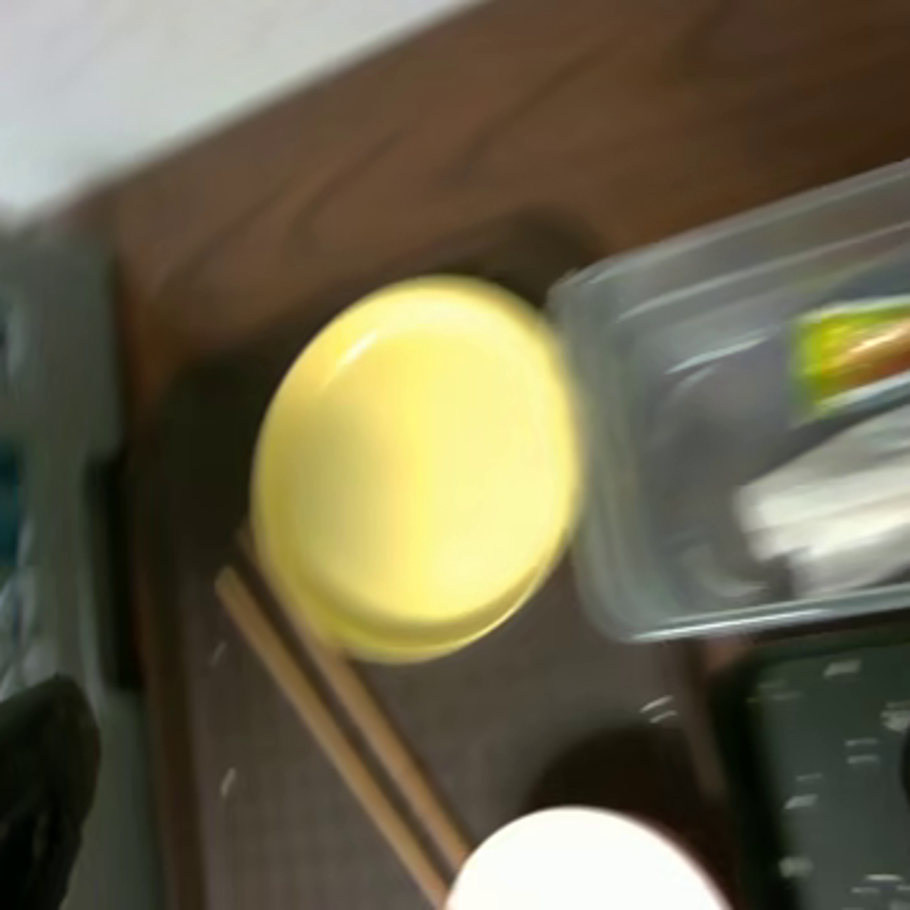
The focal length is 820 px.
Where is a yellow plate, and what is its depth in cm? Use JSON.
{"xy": [415, 484], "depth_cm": 42.3}
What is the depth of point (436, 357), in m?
0.43
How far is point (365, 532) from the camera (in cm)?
43.1
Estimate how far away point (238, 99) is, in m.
0.52
